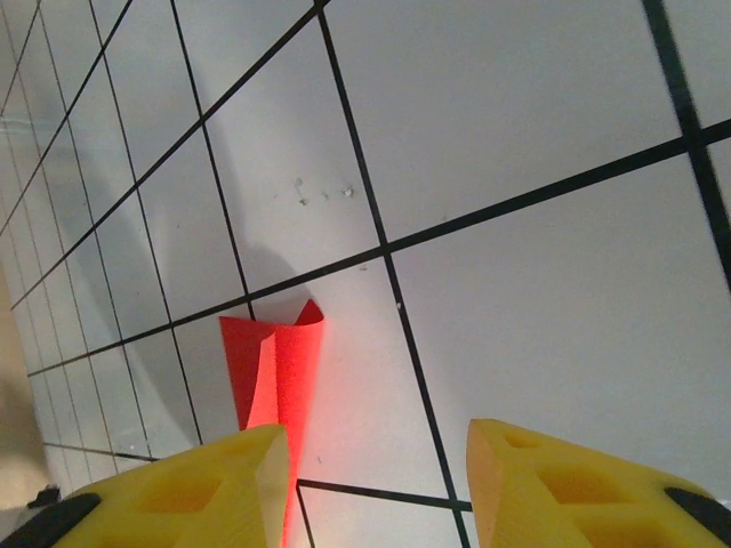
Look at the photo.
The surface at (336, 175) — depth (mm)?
184 mm

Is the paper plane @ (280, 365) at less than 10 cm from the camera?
No

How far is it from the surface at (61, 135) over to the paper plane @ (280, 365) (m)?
0.343 m

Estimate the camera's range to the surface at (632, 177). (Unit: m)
0.116 m

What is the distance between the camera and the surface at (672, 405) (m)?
0.117 m

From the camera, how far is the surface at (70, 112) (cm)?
37.8 cm

